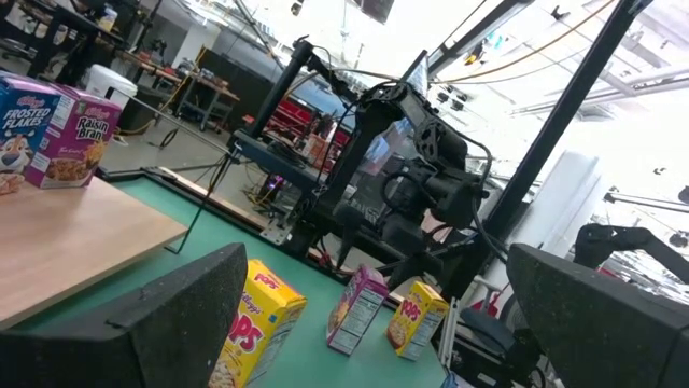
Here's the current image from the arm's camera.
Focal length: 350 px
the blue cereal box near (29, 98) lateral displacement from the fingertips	33.2 cm to the left
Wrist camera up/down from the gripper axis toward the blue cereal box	up
